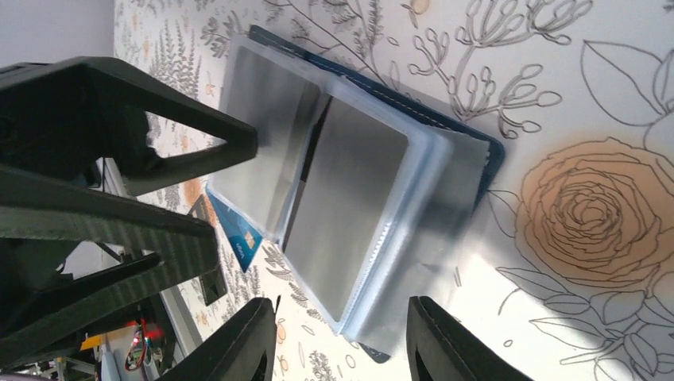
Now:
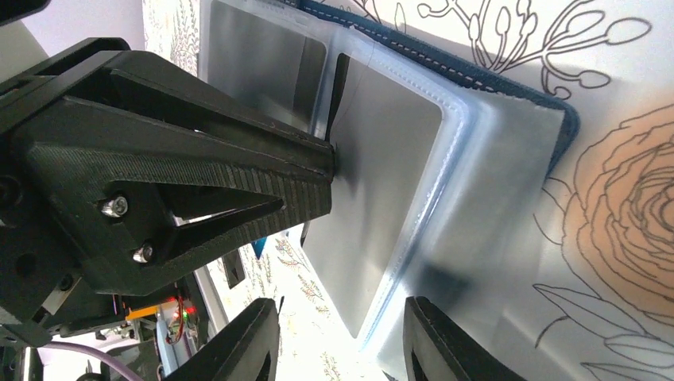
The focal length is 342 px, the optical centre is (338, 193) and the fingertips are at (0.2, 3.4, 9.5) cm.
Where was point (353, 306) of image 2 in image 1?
[337, 297]
